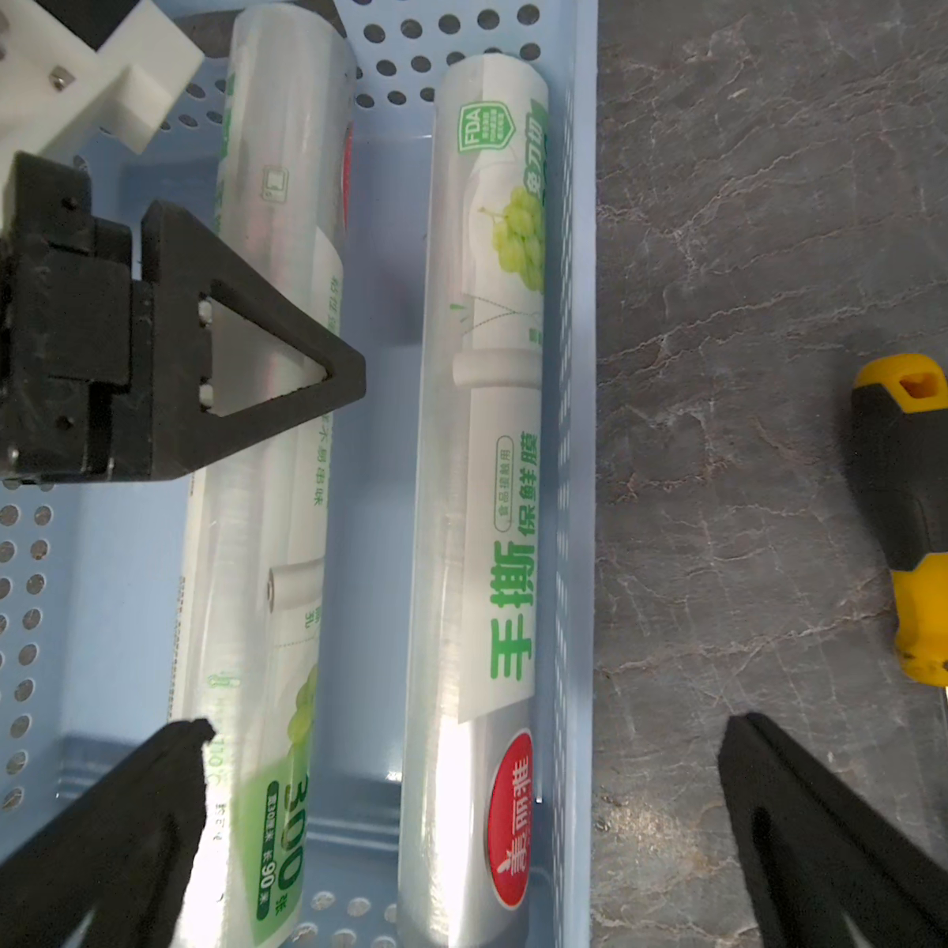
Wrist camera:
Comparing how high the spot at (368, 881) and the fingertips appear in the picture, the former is lower.
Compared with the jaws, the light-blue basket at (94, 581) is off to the left.
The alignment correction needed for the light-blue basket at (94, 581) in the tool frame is 0.184 m to the left and 0.079 m down.
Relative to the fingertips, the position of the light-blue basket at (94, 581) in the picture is higher.
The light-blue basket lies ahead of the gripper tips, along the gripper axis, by 0.147 m.
